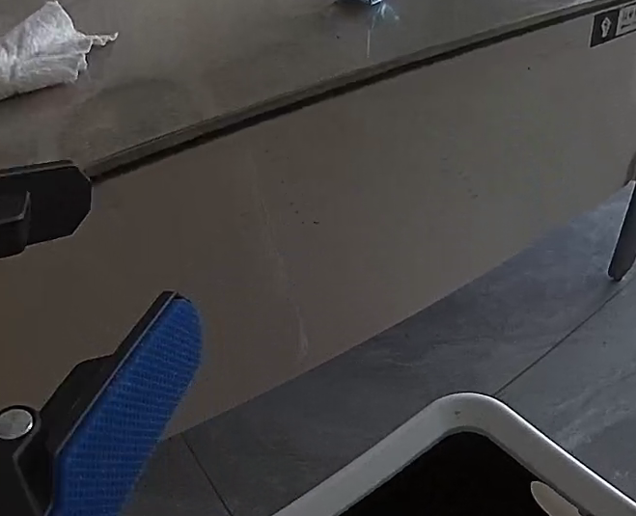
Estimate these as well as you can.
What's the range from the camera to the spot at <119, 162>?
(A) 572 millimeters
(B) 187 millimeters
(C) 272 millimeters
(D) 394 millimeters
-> C
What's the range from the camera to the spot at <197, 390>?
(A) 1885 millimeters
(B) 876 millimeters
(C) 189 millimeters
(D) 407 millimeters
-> D
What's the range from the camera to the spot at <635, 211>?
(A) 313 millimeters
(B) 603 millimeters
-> B
